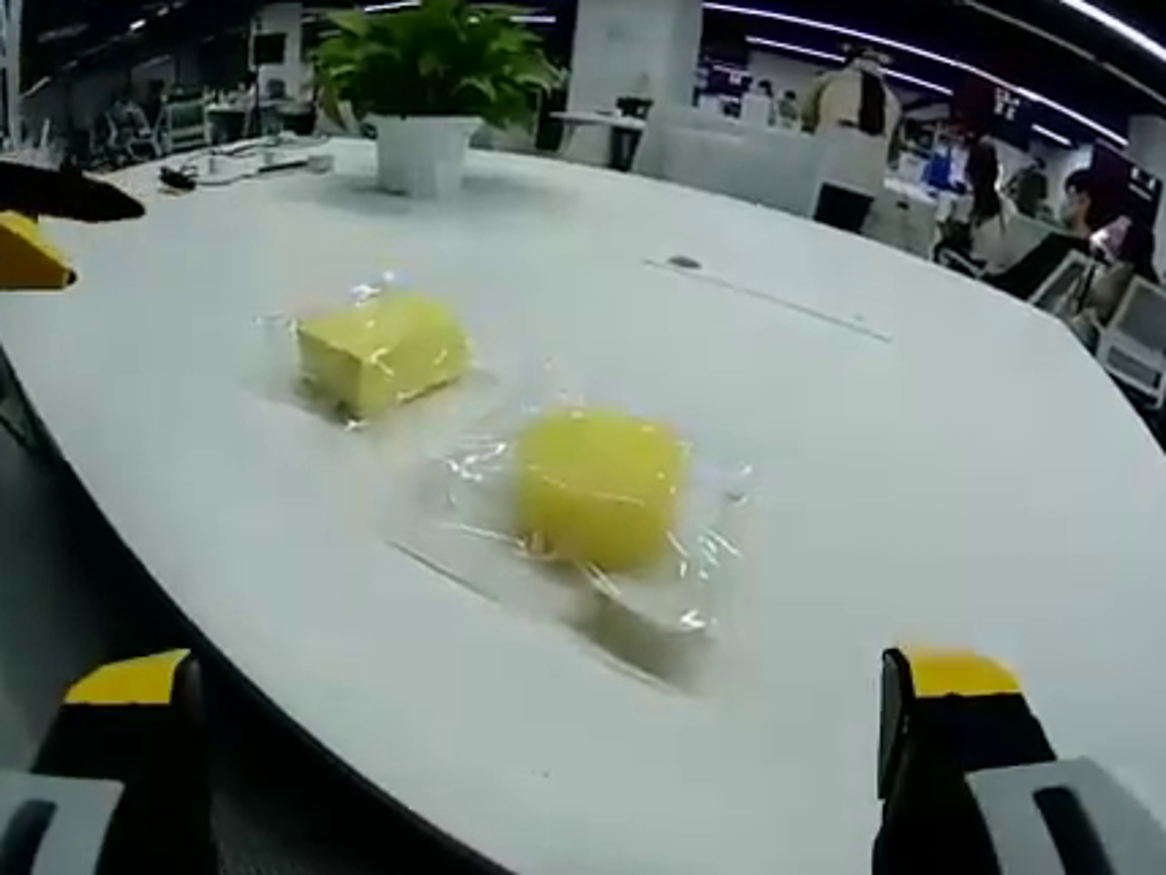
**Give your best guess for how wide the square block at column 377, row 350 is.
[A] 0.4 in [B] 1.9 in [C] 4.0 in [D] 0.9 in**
C

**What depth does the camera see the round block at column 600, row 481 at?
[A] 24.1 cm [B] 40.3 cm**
A

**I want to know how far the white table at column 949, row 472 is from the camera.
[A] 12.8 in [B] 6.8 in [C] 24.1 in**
A

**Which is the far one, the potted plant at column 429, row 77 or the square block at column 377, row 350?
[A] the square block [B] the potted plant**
B

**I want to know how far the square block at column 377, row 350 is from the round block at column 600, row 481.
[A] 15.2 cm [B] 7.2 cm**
A

